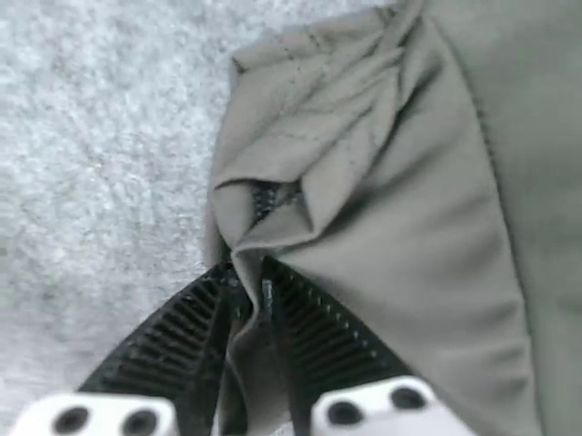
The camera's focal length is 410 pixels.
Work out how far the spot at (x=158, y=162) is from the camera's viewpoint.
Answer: 10.8 cm
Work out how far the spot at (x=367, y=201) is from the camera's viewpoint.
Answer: 10.7 cm
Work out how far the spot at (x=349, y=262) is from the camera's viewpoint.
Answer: 11.4 cm
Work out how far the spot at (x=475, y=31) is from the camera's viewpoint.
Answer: 8.8 cm
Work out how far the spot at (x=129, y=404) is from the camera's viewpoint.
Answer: 7.3 cm
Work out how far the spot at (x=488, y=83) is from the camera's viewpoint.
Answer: 9.3 cm
